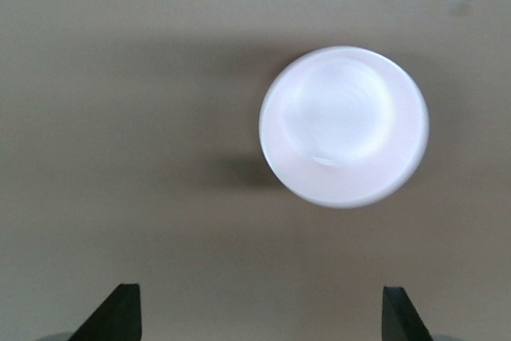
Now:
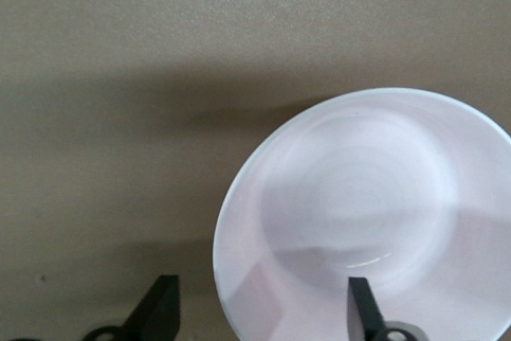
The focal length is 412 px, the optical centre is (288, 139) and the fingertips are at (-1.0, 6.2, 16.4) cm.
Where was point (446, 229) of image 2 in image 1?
[384, 132]
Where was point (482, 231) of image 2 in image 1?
[399, 135]
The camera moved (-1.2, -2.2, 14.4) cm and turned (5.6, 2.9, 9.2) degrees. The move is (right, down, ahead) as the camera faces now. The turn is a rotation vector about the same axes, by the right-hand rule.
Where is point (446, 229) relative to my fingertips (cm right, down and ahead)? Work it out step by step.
In image 1: (384, 132)
Lens distortion: small
Without the rotation = (384, 132) rotated by (-5.6, -2.9, -9.2) degrees = (363, 159)
Parallax in x = 363 - 446 = -83 px
Pixels from centre = 363 - 288 = 75 px
Depth = (focal length · move right - pixels from centre · move ahead) / parallax = (412 · (-1.2) - 75 · 14.4) / (-83) = (-494.4 - 1080) / (-83) = -1574.4 / (-83) = 19.0 cm
Right of the camera = (x - centre x) · depth / focal length = (446 - 288) · 19.0 / 412 = 7.3 cm
Down from the camera = (y - centre y) · depth / focal length = (229 - 139) · 19.0 / 412 = 4.2 cm
From the fingertips = (right, down, depth) - fingertips = (7.3, 4.2, 19.0) - (-1.0, 6.2, 16.4) = (8.3, -2.0, 2.6) cm
Would closing now pinch that exact spot? no
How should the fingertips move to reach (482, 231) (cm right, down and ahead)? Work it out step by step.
In image 1: (399, 135)
Lens distortion: small
Without the rotation = (399, 135) rotated by (-5.6, -2.9, -9.2) degrees = (378, 159)
Parallax in x = 378 - 482 = -104 px
Pixels from centre = 378 - 288 = 90 px
Depth = (focal length · move right - pixels from centre · move ahead) / parallax = (412 · (-1.2) - 90 · 14.4) / (-104) = (-494.4 - 1296) / (-104) = -1790.4 / (-104) = 17.2 cm
Right of the camera = (x - centre x) · depth / focal length = (482 - 288) · 17.2 / 412 = 8.1 cm
Down from the camera = (y - centre y) · depth / focal length = (231 - 139) · 17.2 / 412 = 3.8 cm
From the fingertips = (right, down, depth) - fingertips = (8.1, 3.8, 17.2) - (-1.0, 6.2, 16.4) = (9.1, -2.4, 0.8) cm
Would closing now pinch that exact spot? no
